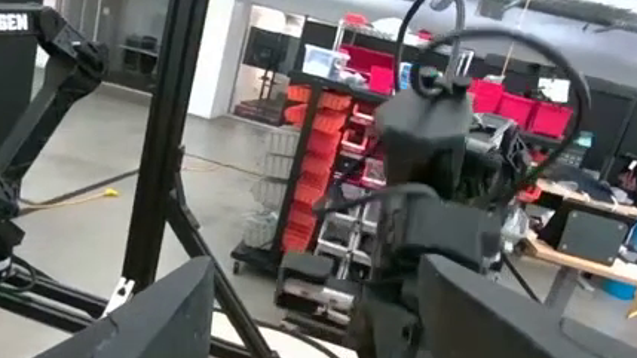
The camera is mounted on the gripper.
A string stretched from the spot at pixel <77, 43> to the spot at pixel <88, 217> would measure 2.74 meters.
The distance between the lens and the spot at pixel <366, 125> is 2.34 meters.
The spot at pixel <88, 156> and the spot at pixel <25, 315> sit about 3.71 meters from each other.
Of the two, the spot at pixel <88, 217> and the spot at pixel <77, 43>, the farther is the spot at pixel <88, 217>.
Of the two, the spot at pixel <103, 290> and the spot at pixel <88, 156>, the one nearest the camera is the spot at pixel <103, 290>.
